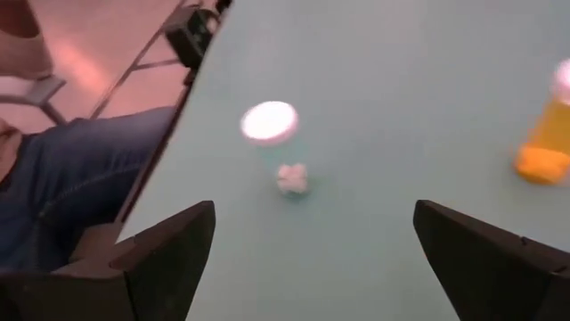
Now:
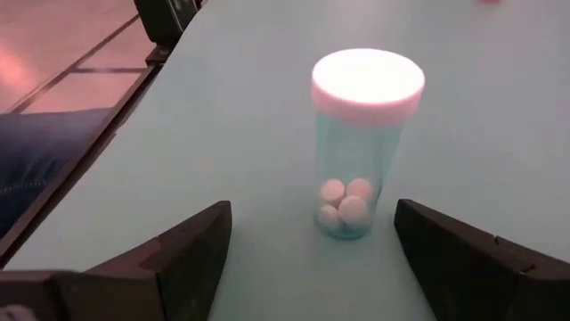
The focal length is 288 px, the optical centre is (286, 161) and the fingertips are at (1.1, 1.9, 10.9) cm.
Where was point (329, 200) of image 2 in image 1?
[283, 176]
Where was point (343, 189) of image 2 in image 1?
[290, 169]
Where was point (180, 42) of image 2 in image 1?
[202, 67]
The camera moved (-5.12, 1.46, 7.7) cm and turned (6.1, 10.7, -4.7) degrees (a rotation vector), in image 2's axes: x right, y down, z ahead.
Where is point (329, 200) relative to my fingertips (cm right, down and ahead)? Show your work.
Same point in image 1: (283, 176)
Lens distortion: small
With the camera's turn undone = (283, 176) rotated by (-6.1, -10.7, 4.7) degrees = (226, 205)
Parallax in x = 226 − 329 = -103 px
Pixels from centre = 226 − 286 = -60 px
Depth = (focal length × move right − pixels from centre × move ahead) ÷ parallax = (288 × (-5.12) − (-60) × 7.7) ÷ (-103) = (-1474.56 − (-462)) ÷ (-103) = -1012.56 ÷ (-103) = 9.8 cm
Right of the camera = (x − centre x) × depth ÷ focal length = (329 − 286) × 9.8 ÷ 288 = 1.5 cm
Down from the camera = (y − centre y) × depth ÷ focal length = (200 − 161) × 9.8 ÷ 288 = 1.3 cm
From the fingertips = (right, down, depth) − fingertips = (1.5, 1.3, 9.8) − (1.1, 1.9, 10.9) = (0.4, -0.6, -1.1) cm
Would closing now pinch that exact spot? yes
